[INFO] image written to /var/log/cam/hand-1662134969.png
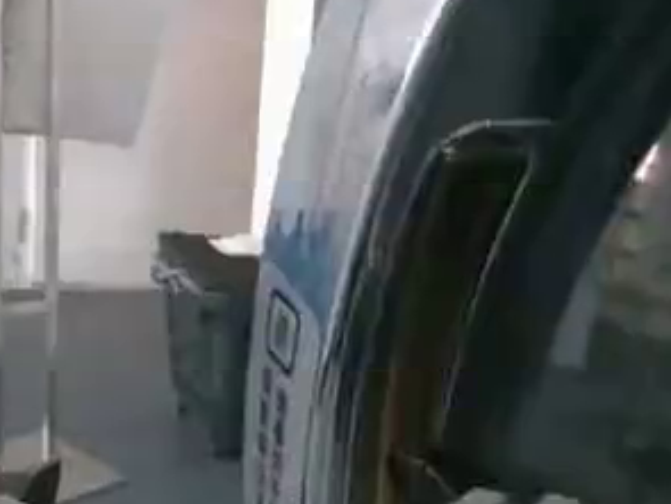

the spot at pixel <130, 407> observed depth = 6.5 ft
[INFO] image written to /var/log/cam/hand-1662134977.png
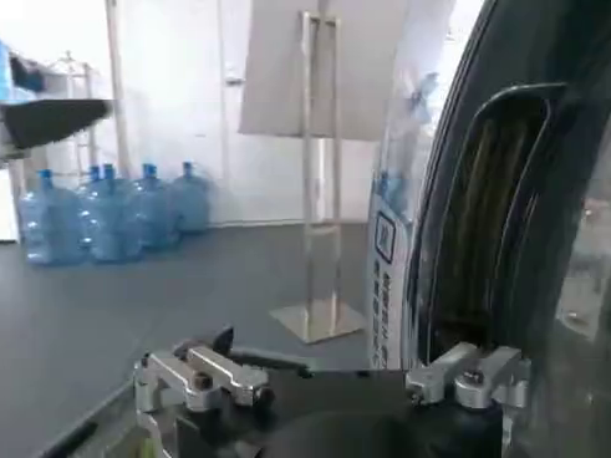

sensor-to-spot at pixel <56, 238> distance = 7.8 ft
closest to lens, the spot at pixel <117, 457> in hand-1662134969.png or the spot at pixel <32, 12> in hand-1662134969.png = the spot at pixel <32, 12> in hand-1662134969.png
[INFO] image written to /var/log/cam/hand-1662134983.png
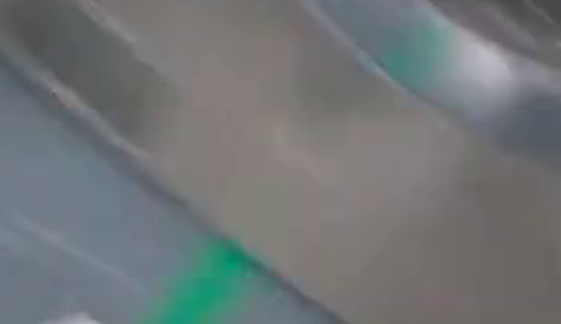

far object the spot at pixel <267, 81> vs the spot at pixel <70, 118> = the spot at pixel <70, 118>
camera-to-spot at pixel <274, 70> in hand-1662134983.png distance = 1.8 ft
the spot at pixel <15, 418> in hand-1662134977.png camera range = 3.2 ft
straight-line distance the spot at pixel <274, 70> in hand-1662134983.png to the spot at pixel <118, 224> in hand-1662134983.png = 0.8 ft
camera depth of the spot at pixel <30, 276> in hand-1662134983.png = 2.1 ft
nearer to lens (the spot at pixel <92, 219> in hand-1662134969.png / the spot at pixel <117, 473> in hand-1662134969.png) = the spot at pixel <117, 473> in hand-1662134969.png
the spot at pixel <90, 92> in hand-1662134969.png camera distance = 4.9 ft
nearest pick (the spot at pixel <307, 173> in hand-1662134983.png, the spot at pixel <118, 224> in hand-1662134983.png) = the spot at pixel <307, 173> in hand-1662134983.png
